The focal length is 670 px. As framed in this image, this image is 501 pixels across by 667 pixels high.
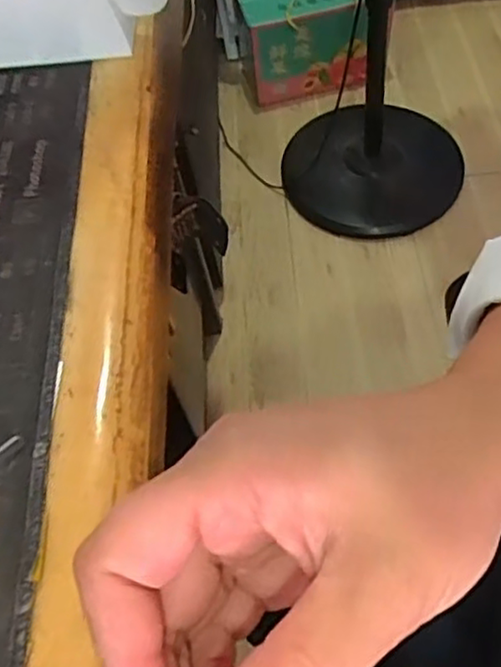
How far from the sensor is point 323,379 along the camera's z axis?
1.18 meters

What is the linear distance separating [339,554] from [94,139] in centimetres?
34.0

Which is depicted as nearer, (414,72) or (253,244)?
(253,244)

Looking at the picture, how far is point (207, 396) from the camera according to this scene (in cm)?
118.9

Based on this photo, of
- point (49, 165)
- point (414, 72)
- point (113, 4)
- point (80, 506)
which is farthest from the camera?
point (414, 72)

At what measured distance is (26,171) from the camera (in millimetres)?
419

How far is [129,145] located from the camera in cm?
42.9

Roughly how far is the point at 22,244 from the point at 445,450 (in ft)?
0.96

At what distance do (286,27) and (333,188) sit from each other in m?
0.34

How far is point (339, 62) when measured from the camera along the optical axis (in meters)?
1.42

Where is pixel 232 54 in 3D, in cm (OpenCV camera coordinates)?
(-4.1, -66.5, 153.0)

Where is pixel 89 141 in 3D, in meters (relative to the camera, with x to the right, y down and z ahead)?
(-0.104, -0.126, 0.430)

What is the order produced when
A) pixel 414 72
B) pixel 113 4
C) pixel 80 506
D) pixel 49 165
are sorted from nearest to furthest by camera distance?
pixel 80 506, pixel 49 165, pixel 113 4, pixel 414 72

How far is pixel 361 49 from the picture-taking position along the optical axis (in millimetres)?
1411

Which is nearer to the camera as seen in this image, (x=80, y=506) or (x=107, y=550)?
(x=107, y=550)

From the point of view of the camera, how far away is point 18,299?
1.215ft

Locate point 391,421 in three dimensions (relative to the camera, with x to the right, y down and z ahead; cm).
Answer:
(3.9, 2.3, 18.3)

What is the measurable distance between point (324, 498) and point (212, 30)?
1488mm

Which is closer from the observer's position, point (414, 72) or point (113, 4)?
point (113, 4)

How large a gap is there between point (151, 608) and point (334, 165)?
1.24 meters

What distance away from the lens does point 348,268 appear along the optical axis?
4.188 ft

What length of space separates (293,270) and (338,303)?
11.2 cm

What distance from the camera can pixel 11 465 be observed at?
12.62 inches
